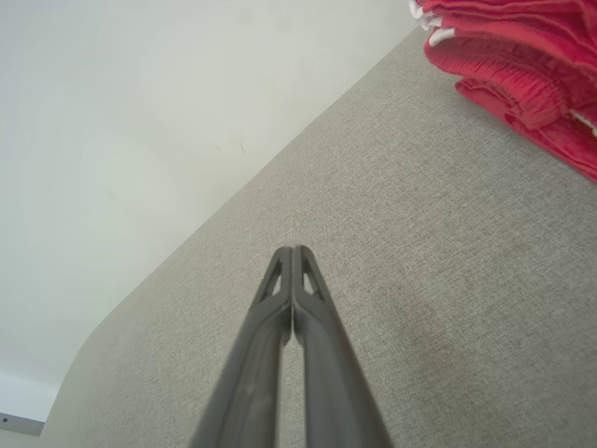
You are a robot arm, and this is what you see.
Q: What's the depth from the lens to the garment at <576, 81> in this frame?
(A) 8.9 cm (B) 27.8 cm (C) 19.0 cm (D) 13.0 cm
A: (D)
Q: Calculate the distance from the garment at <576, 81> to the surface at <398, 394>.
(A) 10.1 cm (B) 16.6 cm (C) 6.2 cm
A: (B)
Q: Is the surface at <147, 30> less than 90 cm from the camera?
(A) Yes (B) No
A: (A)
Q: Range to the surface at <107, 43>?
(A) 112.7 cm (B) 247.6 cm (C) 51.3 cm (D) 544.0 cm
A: (C)
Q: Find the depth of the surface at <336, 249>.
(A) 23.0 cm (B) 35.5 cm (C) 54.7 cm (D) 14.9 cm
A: (A)
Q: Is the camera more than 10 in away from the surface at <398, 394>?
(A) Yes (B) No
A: (B)
